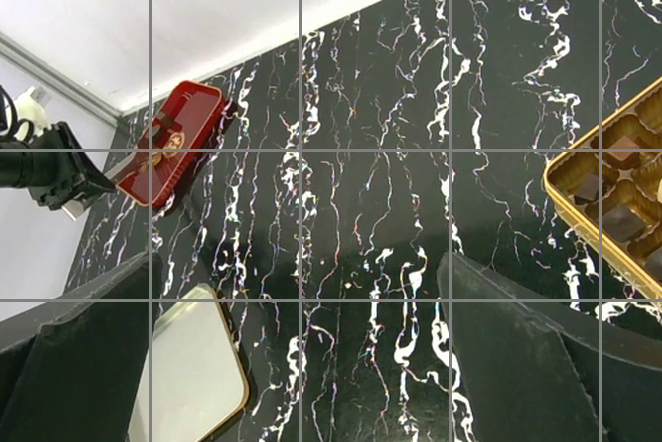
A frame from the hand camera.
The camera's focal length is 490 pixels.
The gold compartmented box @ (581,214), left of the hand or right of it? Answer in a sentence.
The gold compartmented box @ (581,214) lies to the gripper's right.
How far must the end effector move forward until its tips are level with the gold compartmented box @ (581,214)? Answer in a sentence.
Along the gripper's pointing direction, the gold compartmented box @ (581,214) lies ahead of the fingertips by 15.8 centimeters.
